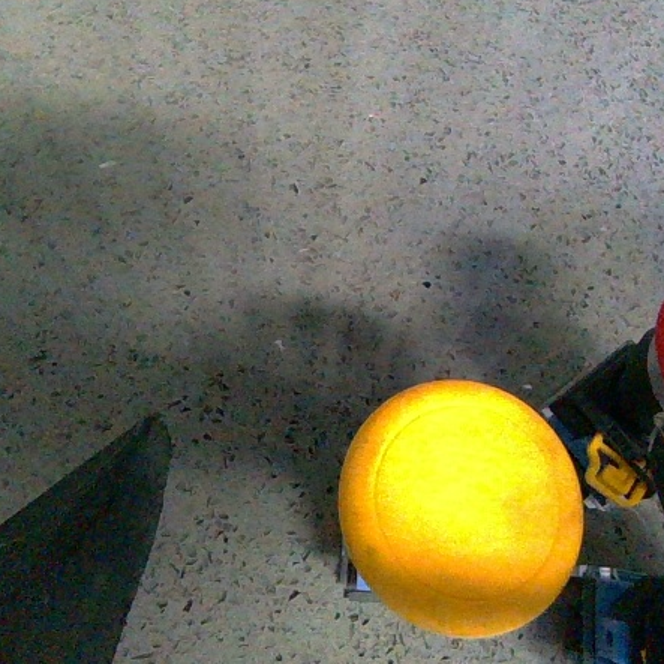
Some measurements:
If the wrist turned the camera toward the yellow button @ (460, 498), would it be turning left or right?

right

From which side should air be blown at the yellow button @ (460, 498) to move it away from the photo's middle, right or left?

left

